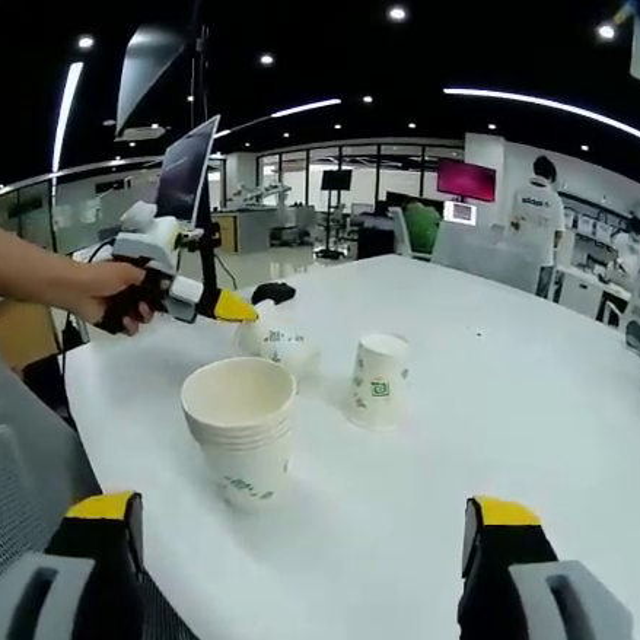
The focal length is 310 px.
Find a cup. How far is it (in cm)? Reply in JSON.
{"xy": [236, 400], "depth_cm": 21.1}
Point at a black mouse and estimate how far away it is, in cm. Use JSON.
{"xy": [276, 289], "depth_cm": 63.7}
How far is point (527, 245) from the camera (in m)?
0.84
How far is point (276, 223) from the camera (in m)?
5.00
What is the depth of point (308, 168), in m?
5.01
